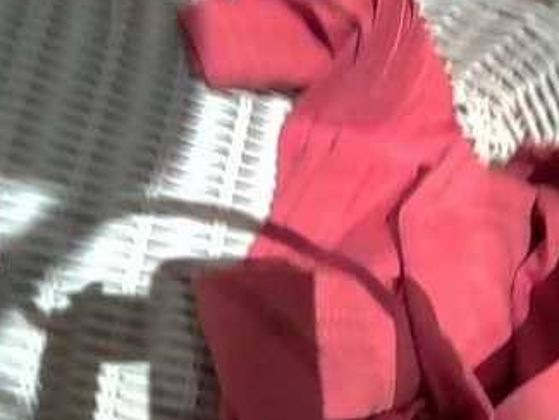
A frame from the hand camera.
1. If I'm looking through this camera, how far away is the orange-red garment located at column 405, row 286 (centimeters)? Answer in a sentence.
Along the camera's viewing axis, the orange-red garment located at column 405, row 286 is 22.7 cm out.
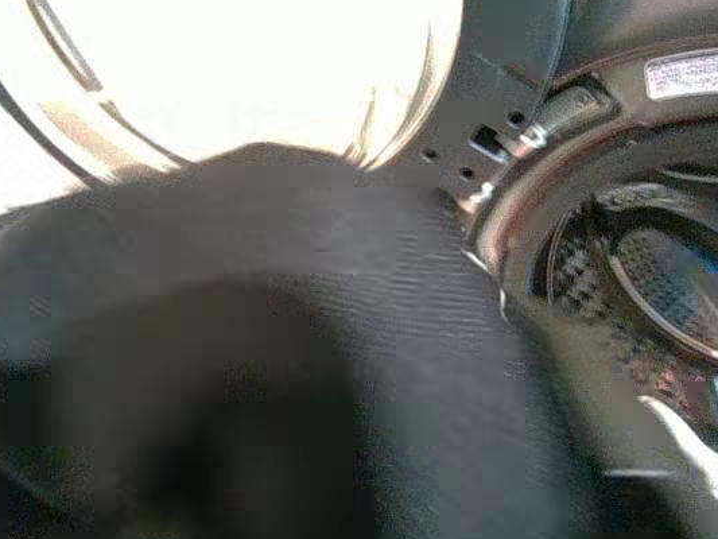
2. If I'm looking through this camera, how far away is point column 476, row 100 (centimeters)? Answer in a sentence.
Along the camera's viewing axis, point column 476, row 100 is 34.6 cm out.
